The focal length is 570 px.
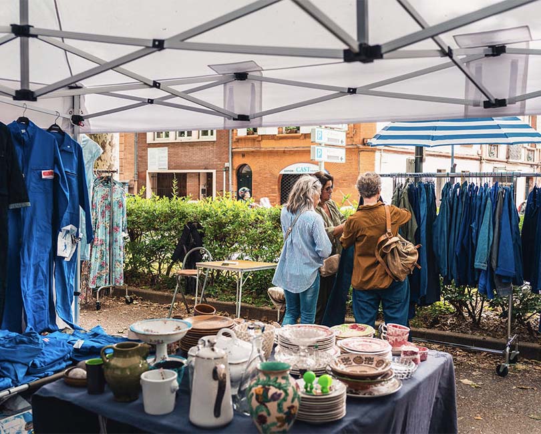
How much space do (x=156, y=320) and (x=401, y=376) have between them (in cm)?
115

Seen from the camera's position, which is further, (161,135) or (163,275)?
(161,135)

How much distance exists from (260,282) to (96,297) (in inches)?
90.9

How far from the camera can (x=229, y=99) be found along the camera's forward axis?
4344 millimetres

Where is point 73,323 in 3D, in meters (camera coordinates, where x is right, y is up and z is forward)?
(-1.56, -0.84, 4.49)

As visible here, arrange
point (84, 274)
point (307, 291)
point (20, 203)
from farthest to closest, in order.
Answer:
point (84, 274) → point (307, 291) → point (20, 203)

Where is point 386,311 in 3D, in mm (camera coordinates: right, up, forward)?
(932, -760, 4578)

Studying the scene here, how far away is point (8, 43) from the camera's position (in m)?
3.89

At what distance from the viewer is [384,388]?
2.39 meters

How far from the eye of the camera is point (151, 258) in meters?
8.34

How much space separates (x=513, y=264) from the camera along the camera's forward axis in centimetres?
485

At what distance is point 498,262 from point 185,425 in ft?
12.0

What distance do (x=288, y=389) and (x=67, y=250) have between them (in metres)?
3.03

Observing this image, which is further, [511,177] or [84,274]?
[84,274]

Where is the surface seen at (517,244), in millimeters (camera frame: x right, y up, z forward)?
(2156, -241, 4957)

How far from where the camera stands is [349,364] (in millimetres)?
2523

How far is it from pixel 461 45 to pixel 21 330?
3.60m

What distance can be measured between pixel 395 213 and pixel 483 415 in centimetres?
163

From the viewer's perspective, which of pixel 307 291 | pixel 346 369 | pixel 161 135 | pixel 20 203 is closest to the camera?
pixel 346 369

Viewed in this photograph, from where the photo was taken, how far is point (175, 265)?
842 cm

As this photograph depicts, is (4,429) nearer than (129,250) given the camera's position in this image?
Yes

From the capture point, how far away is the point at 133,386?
222cm

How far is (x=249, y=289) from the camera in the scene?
753 centimetres
